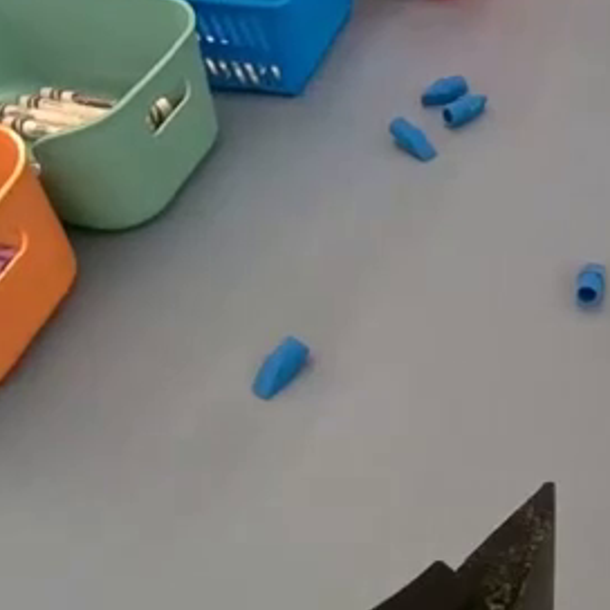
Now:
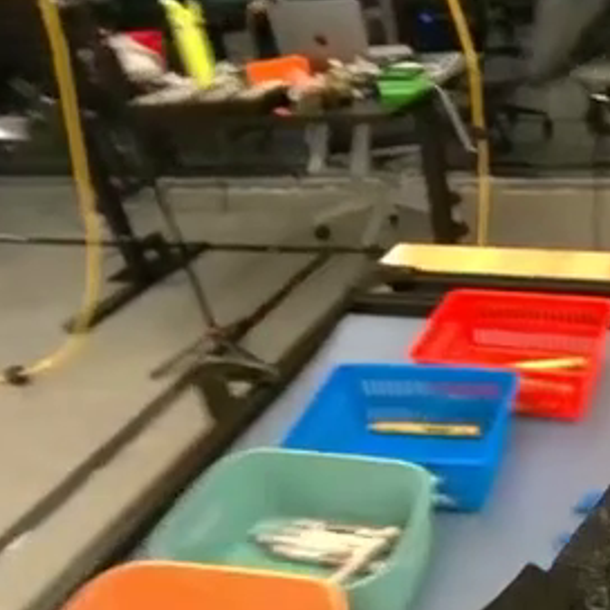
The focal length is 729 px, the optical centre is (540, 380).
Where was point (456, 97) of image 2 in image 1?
out of view
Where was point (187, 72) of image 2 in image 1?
out of view
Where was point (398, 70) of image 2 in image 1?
out of view
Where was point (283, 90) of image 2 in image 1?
out of view
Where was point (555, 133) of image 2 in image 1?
out of view
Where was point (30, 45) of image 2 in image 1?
out of view
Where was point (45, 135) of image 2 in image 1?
out of view
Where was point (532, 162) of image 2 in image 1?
out of view
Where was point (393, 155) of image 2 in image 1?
out of view
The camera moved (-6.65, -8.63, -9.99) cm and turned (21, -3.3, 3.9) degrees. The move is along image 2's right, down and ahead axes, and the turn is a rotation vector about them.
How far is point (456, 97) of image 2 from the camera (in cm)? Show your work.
In image 1: out of view, so can't triangulate
Estimated depth ~ 219.4 cm
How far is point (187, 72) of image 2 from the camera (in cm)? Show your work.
In image 1: out of view, so can't triangulate
Estimated depth ~ 229.3 cm
